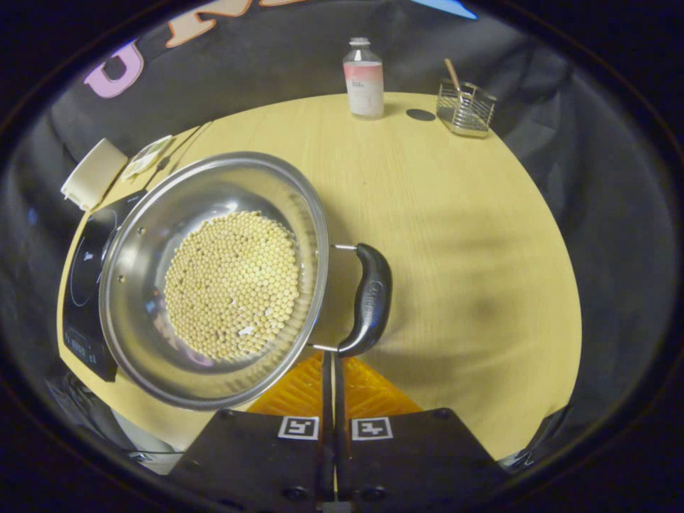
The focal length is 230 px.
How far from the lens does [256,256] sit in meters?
0.214

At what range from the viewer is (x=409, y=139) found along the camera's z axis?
291mm

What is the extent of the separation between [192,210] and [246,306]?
6.10 inches

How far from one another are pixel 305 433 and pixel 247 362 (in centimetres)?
14.1

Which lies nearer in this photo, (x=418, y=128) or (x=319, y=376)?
(x=319, y=376)

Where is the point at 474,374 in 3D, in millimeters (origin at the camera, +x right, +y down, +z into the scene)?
(117, 116, 151)

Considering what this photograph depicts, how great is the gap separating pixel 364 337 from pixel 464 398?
130 mm

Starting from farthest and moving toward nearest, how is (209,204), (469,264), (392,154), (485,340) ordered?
(392,154) → (209,204) → (469,264) → (485,340)

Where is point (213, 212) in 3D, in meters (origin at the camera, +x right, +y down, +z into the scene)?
(-0.154, -0.061, 0.240)

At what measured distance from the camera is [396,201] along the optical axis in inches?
9.34

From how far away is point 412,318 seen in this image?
181 mm

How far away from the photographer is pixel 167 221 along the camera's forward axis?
0.220 meters

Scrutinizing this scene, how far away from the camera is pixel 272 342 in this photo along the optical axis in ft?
0.578

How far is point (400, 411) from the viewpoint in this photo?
2.85 inches

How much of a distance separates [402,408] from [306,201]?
0.162 m

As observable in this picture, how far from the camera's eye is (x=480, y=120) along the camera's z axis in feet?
0.836

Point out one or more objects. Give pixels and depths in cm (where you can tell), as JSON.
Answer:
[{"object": "black induction cooktop", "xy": [82, 286]}, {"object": "wooden table", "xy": [449, 236], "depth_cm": 21.3}, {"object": "stick", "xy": [452, 73]}, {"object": "small bottle", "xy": [364, 78]}, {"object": "steel pot", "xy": [136, 286]}]

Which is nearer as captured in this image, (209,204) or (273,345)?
(273,345)
